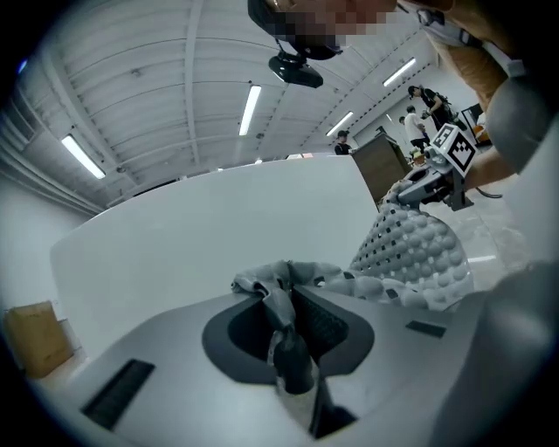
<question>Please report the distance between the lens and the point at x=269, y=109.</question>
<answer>From the viewpoint of this photo, the point at x=269, y=109 is 234.4 cm away.</answer>
